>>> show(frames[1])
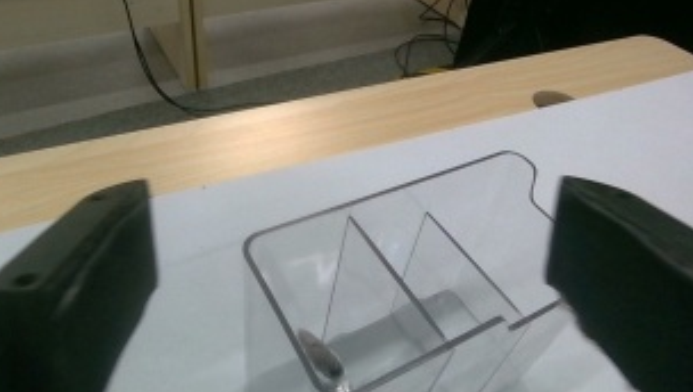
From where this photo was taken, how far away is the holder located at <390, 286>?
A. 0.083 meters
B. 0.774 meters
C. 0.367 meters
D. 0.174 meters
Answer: D. 0.174 meters
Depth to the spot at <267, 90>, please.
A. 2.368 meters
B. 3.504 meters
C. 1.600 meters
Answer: C. 1.600 meters
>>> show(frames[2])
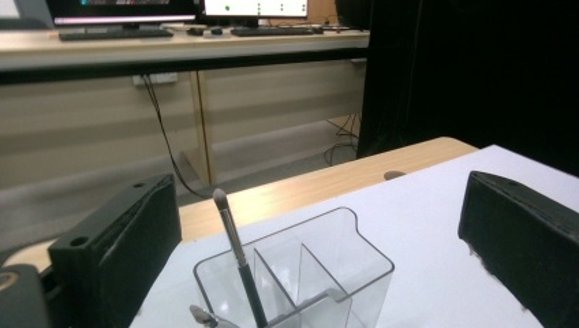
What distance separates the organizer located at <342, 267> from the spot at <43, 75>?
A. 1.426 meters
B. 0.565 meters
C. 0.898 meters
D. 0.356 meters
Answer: C. 0.898 meters
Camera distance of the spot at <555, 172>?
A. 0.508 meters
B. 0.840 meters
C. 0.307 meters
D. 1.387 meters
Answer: A. 0.508 meters
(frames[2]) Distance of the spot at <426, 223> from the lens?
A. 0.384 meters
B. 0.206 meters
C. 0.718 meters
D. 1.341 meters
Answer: A. 0.384 meters
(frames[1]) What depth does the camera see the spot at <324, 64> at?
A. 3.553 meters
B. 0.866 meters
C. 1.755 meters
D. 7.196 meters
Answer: C. 1.755 meters
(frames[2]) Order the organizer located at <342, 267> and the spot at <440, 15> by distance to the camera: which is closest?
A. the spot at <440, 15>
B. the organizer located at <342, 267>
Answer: B. the organizer located at <342, 267>
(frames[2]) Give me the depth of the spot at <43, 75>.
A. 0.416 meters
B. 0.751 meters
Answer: B. 0.751 meters
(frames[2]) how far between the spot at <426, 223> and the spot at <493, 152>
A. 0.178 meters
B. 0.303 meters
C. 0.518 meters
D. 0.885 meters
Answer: B. 0.303 meters
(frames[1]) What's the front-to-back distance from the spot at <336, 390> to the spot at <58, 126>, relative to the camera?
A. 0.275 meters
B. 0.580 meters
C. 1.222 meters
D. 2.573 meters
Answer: C. 1.222 meters
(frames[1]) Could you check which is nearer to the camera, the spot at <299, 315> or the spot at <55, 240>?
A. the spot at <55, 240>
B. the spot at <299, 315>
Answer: A. the spot at <55, 240>
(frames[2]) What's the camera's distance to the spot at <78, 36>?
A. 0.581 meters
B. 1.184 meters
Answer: B. 1.184 meters
